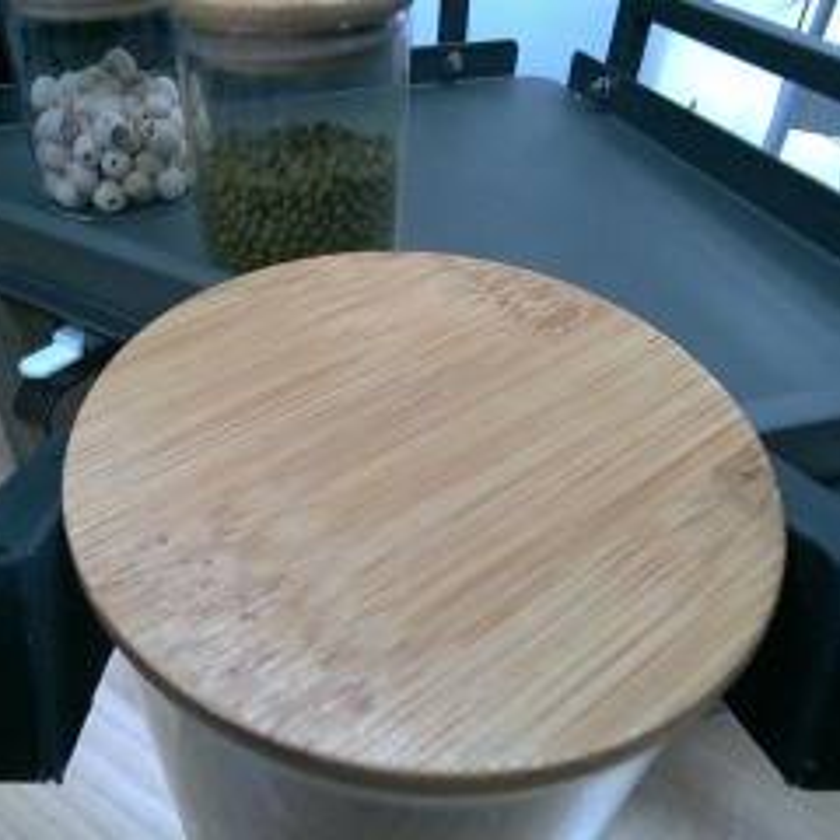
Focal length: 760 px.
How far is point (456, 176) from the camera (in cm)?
30.7
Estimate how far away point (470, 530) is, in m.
0.070
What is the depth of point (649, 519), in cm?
7.0
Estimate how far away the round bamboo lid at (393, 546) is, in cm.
6.8
